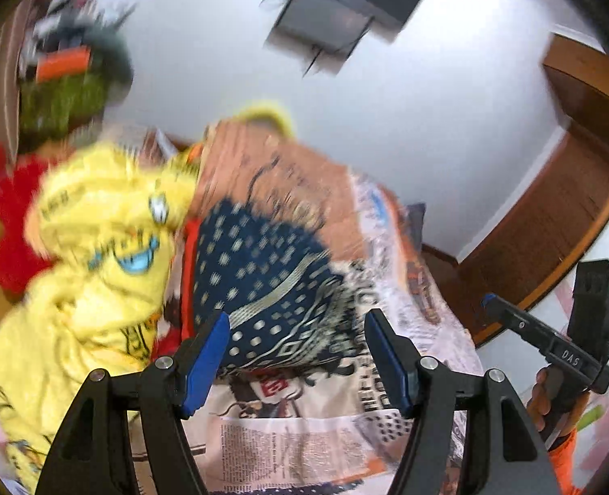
> closest to cam between the point at <213, 345> and the newspaper-print bedspread at <298, 443>?
point at <213, 345>
> Less than 400 cm from the camera: is that where the point at <448, 249> is?
yes
> Tell me how far into the scene the point at <157, 379> sits, measured from the camera. Give it in centimeters. Leave out the unit.
6.5
> Compute the depth of the point at <392, 421> in camera coordinates. Give it in centimeters. Leave out the unit.
27.6
